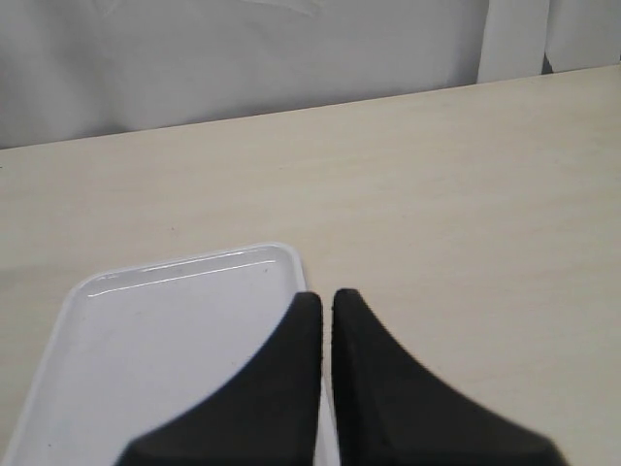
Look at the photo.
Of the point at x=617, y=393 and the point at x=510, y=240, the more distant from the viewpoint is the point at x=510, y=240.
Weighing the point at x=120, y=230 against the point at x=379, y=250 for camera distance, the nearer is the point at x=379, y=250.
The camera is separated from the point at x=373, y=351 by eight centimetres.
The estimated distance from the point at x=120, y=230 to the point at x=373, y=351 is forty-five centimetres.
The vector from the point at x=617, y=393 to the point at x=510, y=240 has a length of fifteen centimetres.
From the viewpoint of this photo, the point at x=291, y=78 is sixty-six centimetres away.
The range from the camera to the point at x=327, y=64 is sixty-five centimetres.
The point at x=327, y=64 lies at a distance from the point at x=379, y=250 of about thirty-three centimetres.
